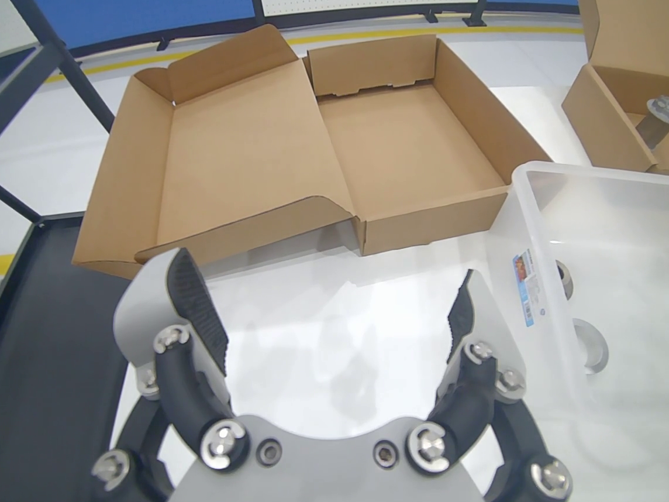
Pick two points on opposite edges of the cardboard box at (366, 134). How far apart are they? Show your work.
True size ~ 44.0 cm
Opposite edges: (102, 160), (516, 120)
Size in pixels = sqrt((516 - 102)**2 + (160 - 120)**2) = 416 px
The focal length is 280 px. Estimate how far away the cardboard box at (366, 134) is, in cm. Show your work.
Distance from the camera = focal length * true size / size in pixels = 280 * 44.0 / 416 = 29.6 cm
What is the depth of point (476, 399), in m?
0.070
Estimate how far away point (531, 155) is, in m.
0.283
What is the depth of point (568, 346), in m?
0.164
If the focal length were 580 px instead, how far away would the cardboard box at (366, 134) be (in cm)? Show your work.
Distance from the camera = focal length * true size / size in pixels = 580 * 44.0 / 416 = 61.3 cm
